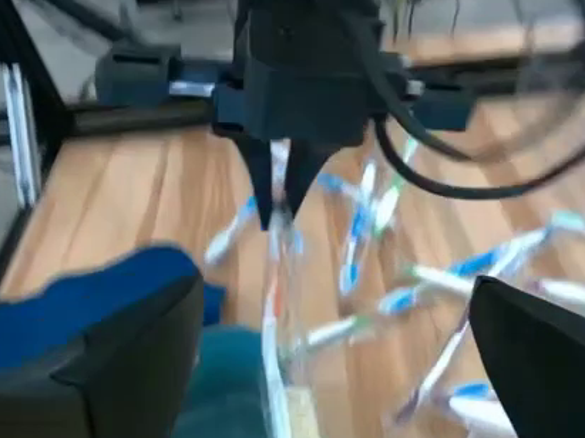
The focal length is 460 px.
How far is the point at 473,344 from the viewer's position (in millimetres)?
365

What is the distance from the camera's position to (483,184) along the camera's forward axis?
48.2 centimetres

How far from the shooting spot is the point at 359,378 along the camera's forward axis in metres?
0.354

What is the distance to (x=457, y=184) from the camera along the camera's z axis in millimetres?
485

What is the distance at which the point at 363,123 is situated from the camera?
173 mm

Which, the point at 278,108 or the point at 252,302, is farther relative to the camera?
the point at 252,302

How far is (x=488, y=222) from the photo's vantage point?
447 mm

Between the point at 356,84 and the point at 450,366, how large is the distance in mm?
269

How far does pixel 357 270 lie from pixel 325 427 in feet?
0.459

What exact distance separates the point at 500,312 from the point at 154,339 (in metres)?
0.067

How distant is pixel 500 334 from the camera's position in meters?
0.093

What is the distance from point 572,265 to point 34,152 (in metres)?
0.569

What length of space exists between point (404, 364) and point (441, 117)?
8.35 inches

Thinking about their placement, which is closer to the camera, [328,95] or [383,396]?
[328,95]

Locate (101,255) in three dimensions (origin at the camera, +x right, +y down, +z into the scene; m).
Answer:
(-0.190, 0.036, 0.459)

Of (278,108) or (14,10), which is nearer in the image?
(278,108)

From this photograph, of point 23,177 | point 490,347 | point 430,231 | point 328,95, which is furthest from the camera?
point 23,177

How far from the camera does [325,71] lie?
0.520 feet

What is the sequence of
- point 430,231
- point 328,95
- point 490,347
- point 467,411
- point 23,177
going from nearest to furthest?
point 490,347, point 328,95, point 467,411, point 430,231, point 23,177

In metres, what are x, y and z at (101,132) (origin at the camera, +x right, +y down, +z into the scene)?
(-0.245, -0.111, 0.592)

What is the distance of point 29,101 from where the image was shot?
1.726 feet

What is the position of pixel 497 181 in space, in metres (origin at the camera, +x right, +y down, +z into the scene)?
(0.215, -0.040, 0.483)

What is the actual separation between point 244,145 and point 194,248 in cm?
24.2
